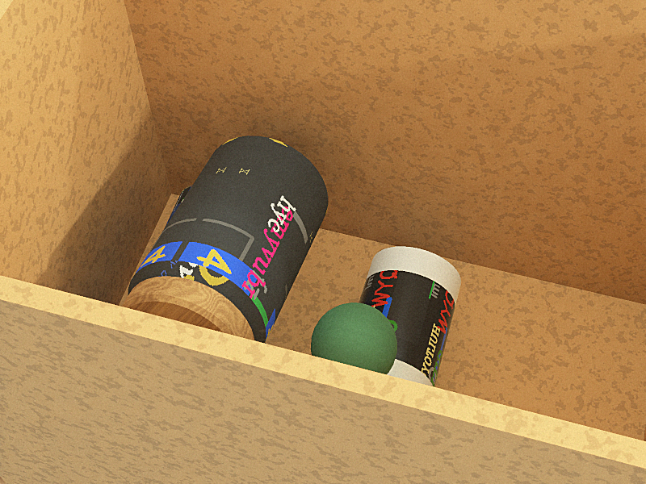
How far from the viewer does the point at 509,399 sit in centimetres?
51.1

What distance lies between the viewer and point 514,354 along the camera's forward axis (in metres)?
0.53

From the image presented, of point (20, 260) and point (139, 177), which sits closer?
point (20, 260)

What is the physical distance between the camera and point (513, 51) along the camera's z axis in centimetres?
41.9

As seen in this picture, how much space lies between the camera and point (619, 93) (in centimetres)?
42.1

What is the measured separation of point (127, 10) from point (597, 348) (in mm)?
295

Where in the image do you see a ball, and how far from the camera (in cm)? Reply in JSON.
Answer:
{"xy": [355, 337], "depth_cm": 43.8}

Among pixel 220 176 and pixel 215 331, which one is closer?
pixel 215 331

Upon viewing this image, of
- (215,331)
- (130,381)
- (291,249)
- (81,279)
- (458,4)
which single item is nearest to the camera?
(215,331)

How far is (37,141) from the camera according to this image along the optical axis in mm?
413

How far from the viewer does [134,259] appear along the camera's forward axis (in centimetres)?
55.5

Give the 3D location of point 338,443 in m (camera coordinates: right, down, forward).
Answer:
(0.005, 0.063, 0.313)

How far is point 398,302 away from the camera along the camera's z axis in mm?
489

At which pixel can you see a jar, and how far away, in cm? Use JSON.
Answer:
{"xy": [235, 240], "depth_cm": 42.2}

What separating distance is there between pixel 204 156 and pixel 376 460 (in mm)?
273

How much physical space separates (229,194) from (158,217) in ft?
0.48

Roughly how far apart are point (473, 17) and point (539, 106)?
2.22 inches

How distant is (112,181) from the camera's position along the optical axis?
0.50 meters

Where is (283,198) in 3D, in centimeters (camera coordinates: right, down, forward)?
(-1.8, -2.0, 45.2)
